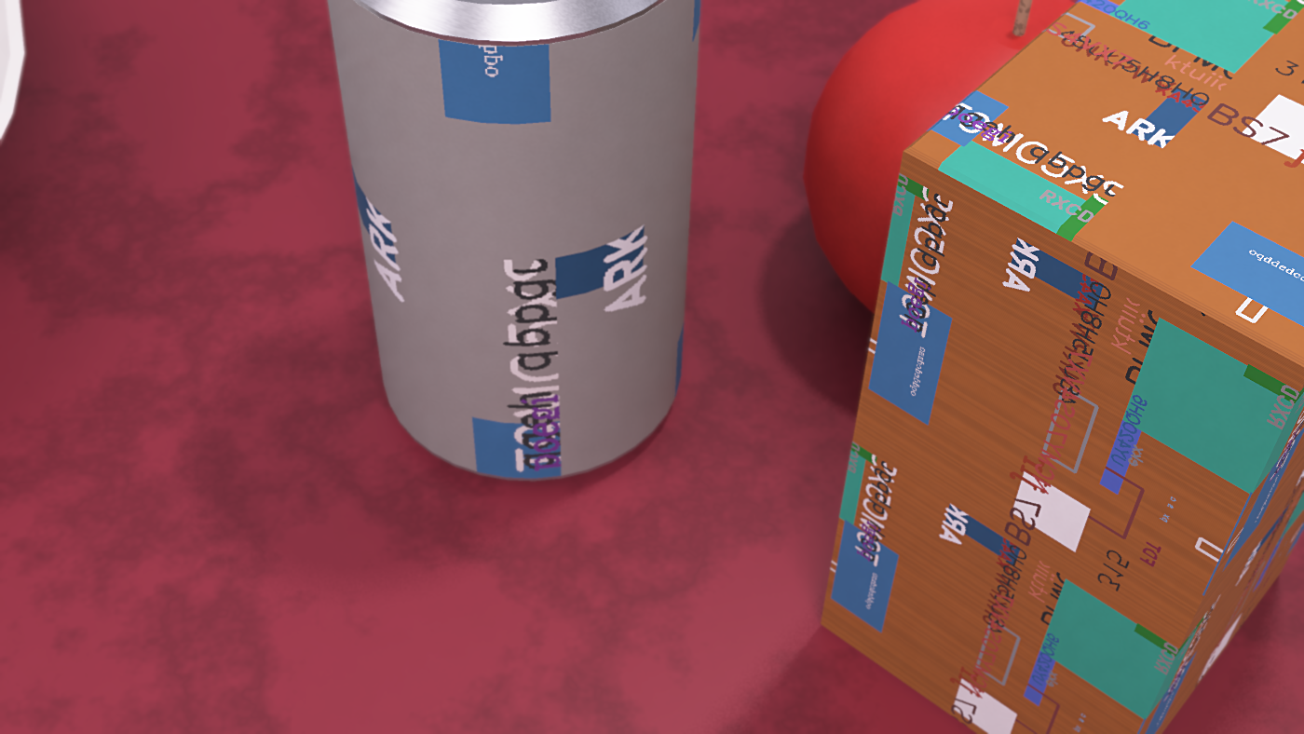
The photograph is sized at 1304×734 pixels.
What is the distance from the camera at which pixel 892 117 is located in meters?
0.34

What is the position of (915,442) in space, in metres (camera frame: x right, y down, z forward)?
(0.044, 0.013, 0.282)

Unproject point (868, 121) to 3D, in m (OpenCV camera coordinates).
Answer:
(0.044, -0.050, 0.347)

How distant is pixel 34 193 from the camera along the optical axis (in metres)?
0.42

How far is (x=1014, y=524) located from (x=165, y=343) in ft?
0.67

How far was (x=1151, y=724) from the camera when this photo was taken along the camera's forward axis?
29.6 centimetres

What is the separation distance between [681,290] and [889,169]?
49 millimetres

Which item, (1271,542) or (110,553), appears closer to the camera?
(1271,542)

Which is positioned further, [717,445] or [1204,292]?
[717,445]

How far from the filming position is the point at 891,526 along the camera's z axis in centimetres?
30.1

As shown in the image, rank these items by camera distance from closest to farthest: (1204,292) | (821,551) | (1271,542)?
1. (1204,292)
2. (1271,542)
3. (821,551)

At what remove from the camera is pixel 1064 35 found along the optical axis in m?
0.26

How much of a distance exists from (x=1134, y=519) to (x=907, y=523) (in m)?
0.05

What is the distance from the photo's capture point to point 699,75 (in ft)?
1.48

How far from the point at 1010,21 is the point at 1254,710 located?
145 mm

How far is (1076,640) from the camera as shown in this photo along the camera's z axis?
0.28 m

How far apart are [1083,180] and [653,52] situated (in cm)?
8.0

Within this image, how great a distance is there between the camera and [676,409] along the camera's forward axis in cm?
37.4

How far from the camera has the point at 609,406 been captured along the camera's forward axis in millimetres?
344

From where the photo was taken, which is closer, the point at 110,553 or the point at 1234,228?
the point at 1234,228

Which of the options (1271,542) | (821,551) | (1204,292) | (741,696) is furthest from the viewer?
(821,551)

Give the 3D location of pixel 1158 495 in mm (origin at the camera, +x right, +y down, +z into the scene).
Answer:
(75, 19, 250)
